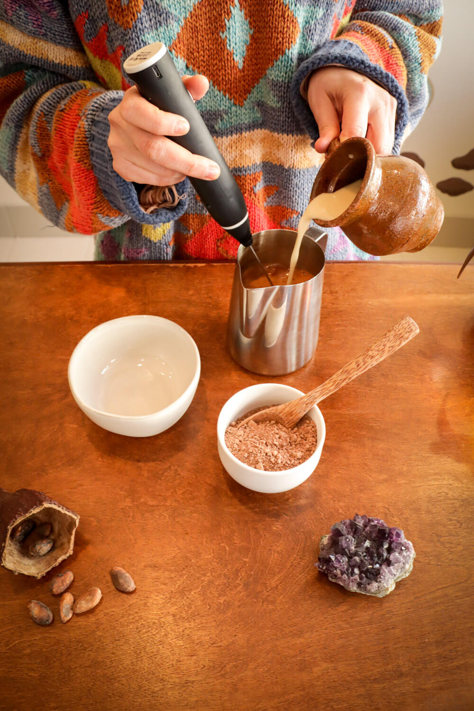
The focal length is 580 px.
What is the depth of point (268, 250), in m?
0.519
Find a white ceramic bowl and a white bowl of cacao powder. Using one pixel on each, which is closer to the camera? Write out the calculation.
White ceramic bowl: pixel (134, 374), depth ~ 50.9 cm
White bowl of cacao powder: pixel (286, 456), depth ~ 43.2 cm
Compare the depths: 43.2 < 50.9
Closer to the camera: white bowl of cacao powder
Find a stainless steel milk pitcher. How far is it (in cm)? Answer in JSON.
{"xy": [277, 308], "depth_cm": 46.0}
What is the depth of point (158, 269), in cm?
61.2
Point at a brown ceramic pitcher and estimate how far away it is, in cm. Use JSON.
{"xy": [381, 199], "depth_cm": 39.1}
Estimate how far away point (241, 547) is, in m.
0.410
